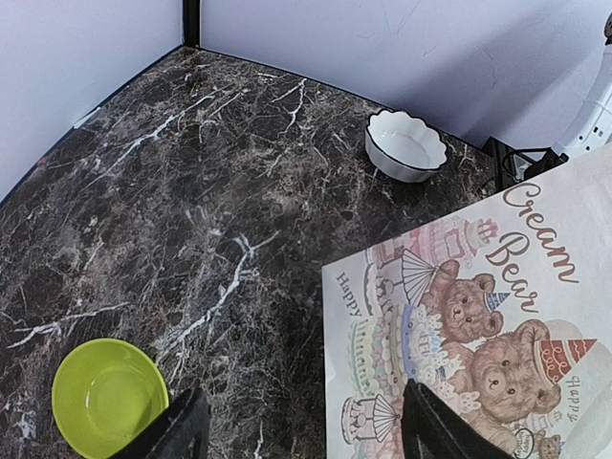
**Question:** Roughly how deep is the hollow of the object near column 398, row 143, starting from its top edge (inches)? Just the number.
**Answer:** 1

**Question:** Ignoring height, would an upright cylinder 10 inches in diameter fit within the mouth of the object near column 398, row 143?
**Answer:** no

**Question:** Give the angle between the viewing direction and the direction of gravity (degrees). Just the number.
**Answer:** 35

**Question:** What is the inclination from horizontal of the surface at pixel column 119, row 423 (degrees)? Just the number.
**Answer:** 7

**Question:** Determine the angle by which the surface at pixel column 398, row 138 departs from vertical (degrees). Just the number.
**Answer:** 72

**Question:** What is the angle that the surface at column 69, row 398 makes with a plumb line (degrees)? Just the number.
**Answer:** 28

